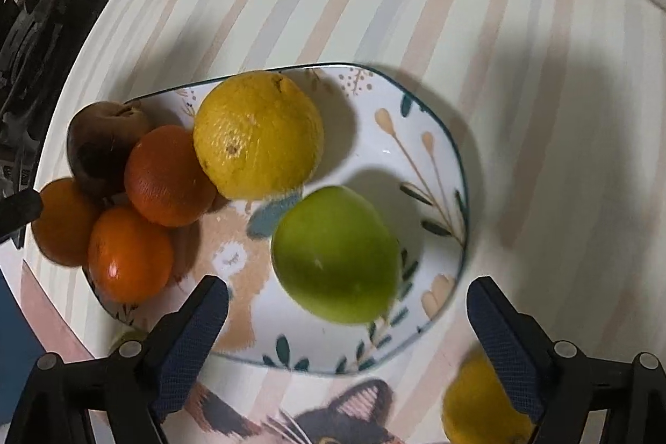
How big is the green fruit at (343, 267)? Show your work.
Real size ≈ 5.7 cm
Endpoints: (296, 204), (379, 316)
Size in the image = √((379 − 296)² + (316 − 204)²) = 139 px
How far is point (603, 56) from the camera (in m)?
0.15
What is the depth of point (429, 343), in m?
0.16
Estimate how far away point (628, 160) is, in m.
0.15
